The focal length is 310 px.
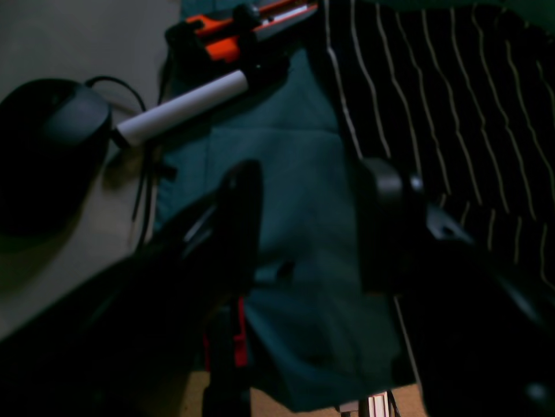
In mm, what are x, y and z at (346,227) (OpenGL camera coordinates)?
(56, -15, -248)

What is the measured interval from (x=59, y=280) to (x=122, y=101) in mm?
135

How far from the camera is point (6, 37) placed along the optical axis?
26.4 cm

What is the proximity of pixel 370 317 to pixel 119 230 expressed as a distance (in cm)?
19.5

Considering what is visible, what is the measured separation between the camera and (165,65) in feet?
0.866

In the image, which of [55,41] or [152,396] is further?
[55,41]

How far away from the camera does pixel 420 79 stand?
27.1 centimetres

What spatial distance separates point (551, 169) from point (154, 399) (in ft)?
1.159

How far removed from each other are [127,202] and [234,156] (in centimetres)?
8.3

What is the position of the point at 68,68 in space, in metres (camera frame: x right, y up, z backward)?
(-0.156, 0.106, -0.261)

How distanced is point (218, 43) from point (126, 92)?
80 millimetres

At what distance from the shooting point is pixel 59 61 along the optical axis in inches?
10.30

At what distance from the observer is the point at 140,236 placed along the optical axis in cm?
23.9

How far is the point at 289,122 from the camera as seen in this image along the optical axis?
0.850ft

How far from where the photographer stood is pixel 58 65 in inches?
10.27

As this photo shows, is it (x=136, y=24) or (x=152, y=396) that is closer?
(x=152, y=396)

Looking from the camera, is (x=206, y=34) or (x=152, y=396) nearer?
(x=152, y=396)

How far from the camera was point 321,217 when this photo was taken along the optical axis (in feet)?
0.811

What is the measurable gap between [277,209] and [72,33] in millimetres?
210

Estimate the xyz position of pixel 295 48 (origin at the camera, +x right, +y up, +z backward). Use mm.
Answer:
(16, 138, -272)

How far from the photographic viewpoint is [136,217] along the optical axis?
0.789 ft
